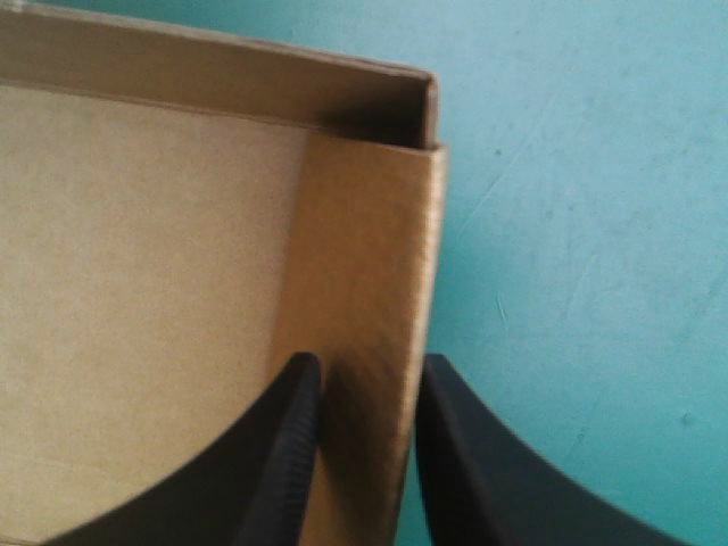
Calculate the gripper-frame translation, excluding approach, that aligns the gripper with the box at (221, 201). Measure in inches. Answer: 1.8 inches left / 0.9 inches up
Tell me the distance between the camera and the box. Measure in inches. Answer: approximately 7.0 inches
